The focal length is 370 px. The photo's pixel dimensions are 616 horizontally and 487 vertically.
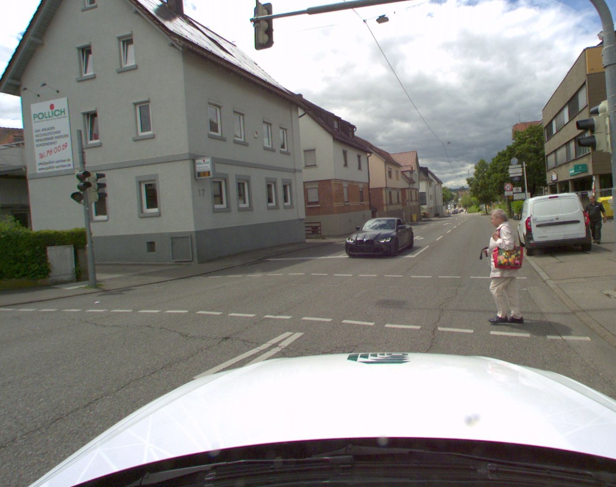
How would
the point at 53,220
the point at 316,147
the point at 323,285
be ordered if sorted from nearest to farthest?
the point at 323,285, the point at 53,220, the point at 316,147

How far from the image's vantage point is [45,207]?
19.1 meters

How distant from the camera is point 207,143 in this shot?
52.6 feet

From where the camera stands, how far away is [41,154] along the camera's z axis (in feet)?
61.5

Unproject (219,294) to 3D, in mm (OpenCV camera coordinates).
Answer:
(-1767, 1024, 8355)

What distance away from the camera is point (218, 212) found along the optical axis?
54.4ft

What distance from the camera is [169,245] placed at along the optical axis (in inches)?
628

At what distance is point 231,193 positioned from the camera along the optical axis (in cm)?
1738

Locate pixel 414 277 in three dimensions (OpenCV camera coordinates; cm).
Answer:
(258, 80, 861)

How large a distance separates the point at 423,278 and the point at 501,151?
132 ft

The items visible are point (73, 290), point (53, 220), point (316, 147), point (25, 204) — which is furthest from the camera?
point (316, 147)

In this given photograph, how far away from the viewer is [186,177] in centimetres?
1529

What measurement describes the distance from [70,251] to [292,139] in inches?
522

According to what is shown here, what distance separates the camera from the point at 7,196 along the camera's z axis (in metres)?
22.8

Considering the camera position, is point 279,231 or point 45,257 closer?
point 45,257

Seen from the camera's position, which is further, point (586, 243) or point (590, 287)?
point (586, 243)

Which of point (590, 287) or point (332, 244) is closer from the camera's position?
point (590, 287)

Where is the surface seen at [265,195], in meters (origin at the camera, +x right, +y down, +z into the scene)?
(-2.01, -2.52, 19.81)

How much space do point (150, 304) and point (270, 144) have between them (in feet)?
45.9

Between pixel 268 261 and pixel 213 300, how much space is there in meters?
7.43

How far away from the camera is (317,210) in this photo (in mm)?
29265

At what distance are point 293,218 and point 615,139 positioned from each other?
1828 cm

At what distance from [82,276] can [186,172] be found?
4958 millimetres
